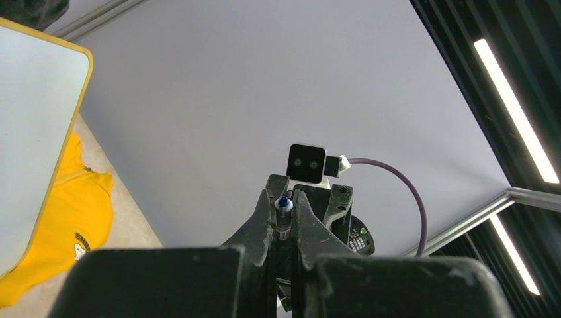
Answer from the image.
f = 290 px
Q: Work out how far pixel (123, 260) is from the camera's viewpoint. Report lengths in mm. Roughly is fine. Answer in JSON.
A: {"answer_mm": 33}
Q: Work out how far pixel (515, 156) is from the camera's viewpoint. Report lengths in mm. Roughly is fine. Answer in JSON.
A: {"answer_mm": 2319}
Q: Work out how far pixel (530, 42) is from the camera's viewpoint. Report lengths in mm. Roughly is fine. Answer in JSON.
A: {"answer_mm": 1820}
